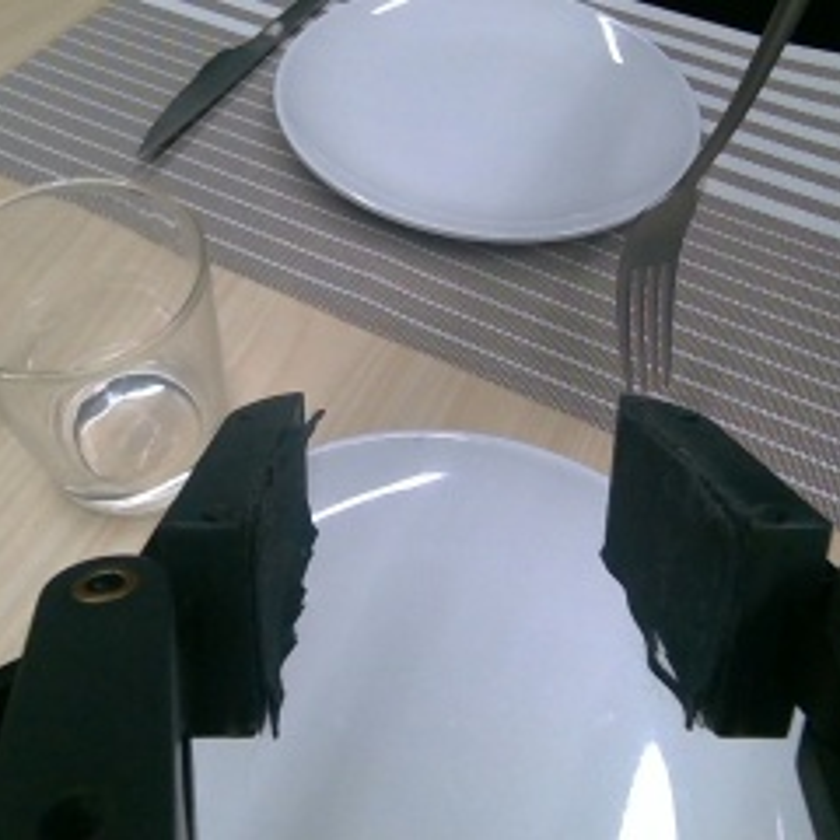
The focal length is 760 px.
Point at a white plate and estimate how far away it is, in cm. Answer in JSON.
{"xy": [488, 113], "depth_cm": 37.5}
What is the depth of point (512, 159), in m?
0.36
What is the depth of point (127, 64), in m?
0.39
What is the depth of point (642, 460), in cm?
9.3
